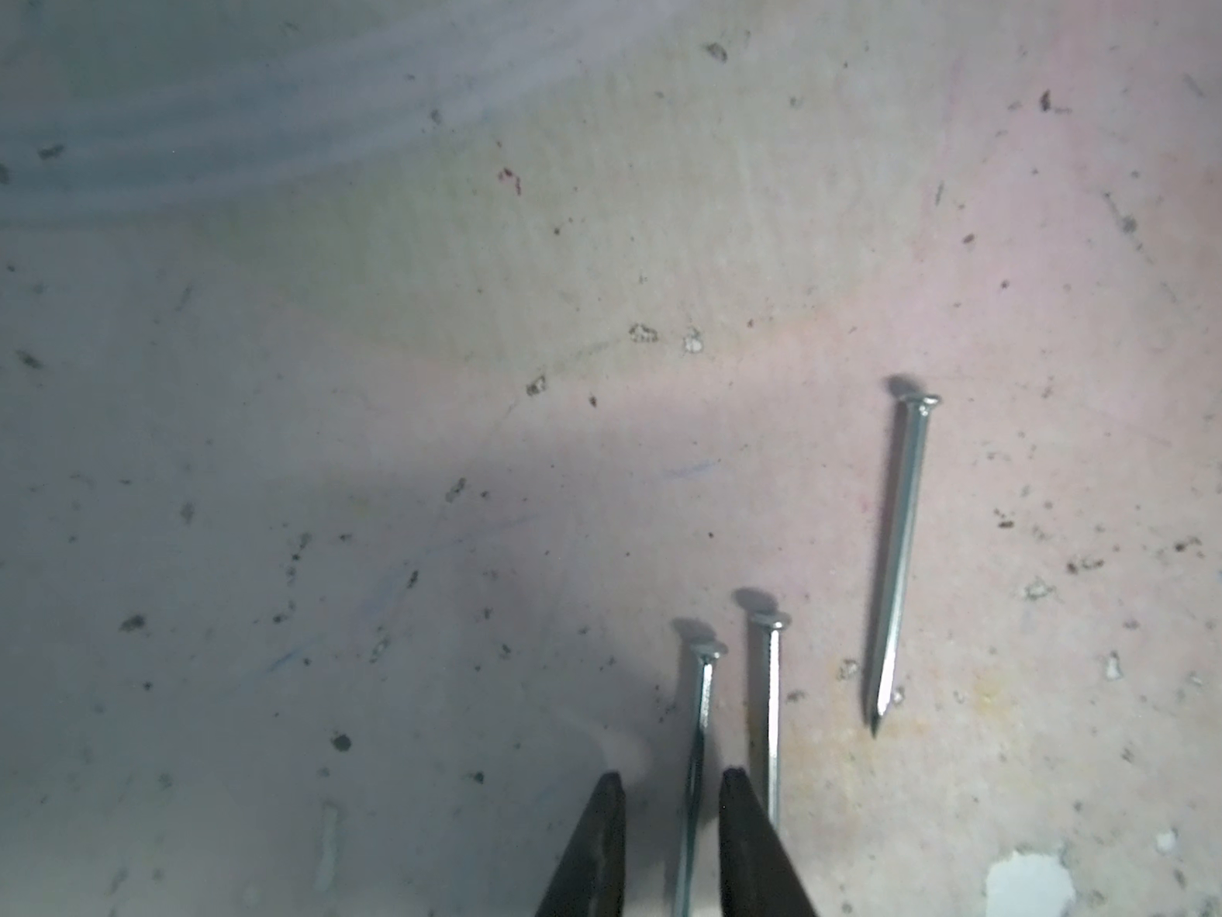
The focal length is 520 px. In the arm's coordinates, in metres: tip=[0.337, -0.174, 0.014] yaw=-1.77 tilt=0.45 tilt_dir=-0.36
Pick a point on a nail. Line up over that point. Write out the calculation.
Nail: pixel (917, 404)
Where the gripper would land: (670, 776)
Offset right in the picture ≈ 0.046 m
Offset up in the picture ≈ 0.063 m
Picture right, in the arm's axes = (cos(yaw), sin(yaw)) = (cos(-1.77), sin(-1.77)) = (-0.198, -0.980)
Picture up, in the arm's axes = (-sin(yaw), cos(yaw)) = (0.980, -0.198)
Move = offset right * picture right + offset up * picture up = 0.046 * (-0.198, -0.980) + 0.063 * (0.980, -0.198) = (0.053, -0.058) m
New position = tip + move = (0.337, -0.174) + (0.053, -0.058) = (0.390, -0.232) m
Length of the move = sqrt(0.053^2 + (-0.058)^2) = 0.079 m
Lined up before the move (within 0.02 m)? 0.079 >= 0.02, so no
